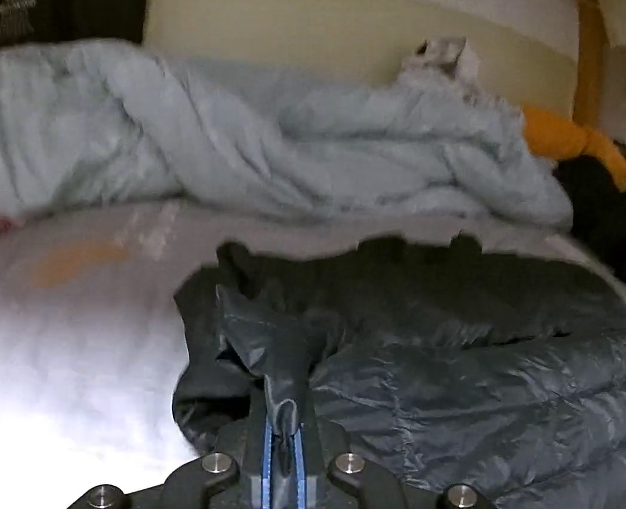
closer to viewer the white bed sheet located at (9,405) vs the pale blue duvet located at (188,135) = The white bed sheet
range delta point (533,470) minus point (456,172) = -54.2 cm
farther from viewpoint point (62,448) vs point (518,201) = Point (518,201)
